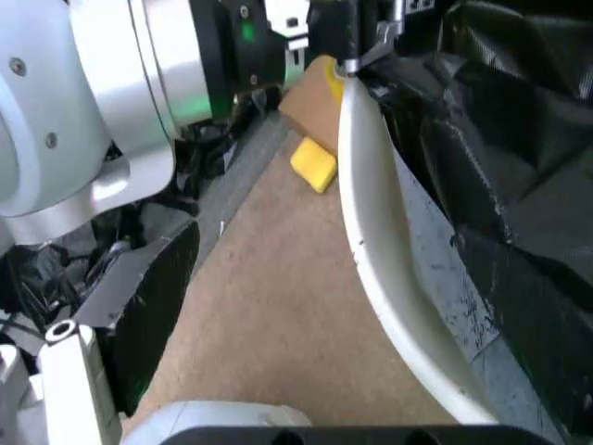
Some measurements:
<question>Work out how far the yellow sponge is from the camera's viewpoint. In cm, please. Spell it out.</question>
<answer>sixty-seven centimetres</answer>
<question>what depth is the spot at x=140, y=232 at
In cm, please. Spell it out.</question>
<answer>one hundred seven centimetres</answer>
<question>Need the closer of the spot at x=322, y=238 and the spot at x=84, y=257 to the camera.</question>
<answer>the spot at x=322, y=238</answer>
